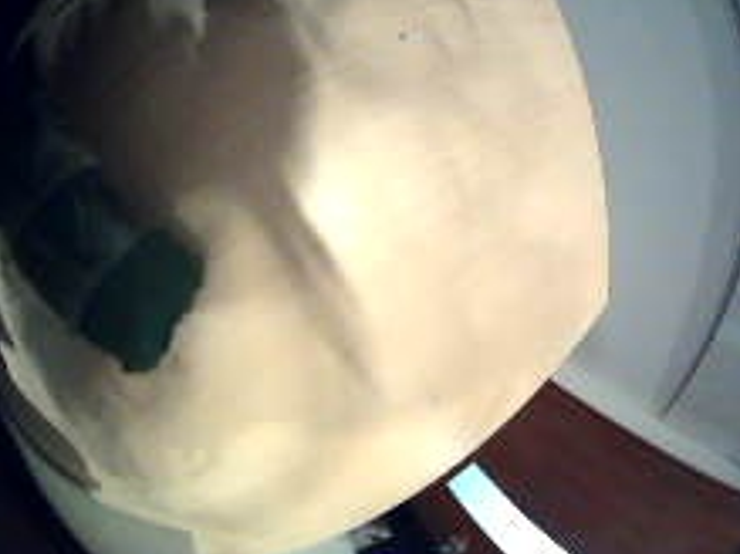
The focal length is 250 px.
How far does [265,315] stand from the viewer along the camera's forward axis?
0.071 meters

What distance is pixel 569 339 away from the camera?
0.450 feet

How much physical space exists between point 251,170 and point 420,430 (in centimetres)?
12.3

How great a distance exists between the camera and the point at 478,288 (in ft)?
0.300

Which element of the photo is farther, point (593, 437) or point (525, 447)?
point (525, 447)

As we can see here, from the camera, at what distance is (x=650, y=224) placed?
0.353 m

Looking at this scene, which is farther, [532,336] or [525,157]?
[532,336]

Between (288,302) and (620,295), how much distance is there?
36.58 inches

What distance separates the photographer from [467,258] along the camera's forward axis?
85mm

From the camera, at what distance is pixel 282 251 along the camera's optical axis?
0.216 feet

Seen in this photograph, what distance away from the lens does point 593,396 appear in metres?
0.855

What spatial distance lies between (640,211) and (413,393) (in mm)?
688

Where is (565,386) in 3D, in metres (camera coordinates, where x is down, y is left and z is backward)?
(0.596, -0.935, -0.986)

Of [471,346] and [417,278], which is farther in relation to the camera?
[471,346]

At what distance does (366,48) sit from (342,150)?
0.030 meters

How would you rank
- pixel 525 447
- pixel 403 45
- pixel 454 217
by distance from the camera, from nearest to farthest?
pixel 403 45 < pixel 454 217 < pixel 525 447

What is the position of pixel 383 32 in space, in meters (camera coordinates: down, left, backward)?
(-0.067, 0.000, -0.051)

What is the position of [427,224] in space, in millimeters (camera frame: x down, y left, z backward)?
(-16, -17, -76)

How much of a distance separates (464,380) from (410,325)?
47mm

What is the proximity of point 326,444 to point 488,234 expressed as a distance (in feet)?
0.342

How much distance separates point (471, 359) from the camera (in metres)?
0.105

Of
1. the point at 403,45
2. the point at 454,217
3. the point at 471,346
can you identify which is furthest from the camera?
the point at 471,346

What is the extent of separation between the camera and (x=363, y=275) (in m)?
0.075
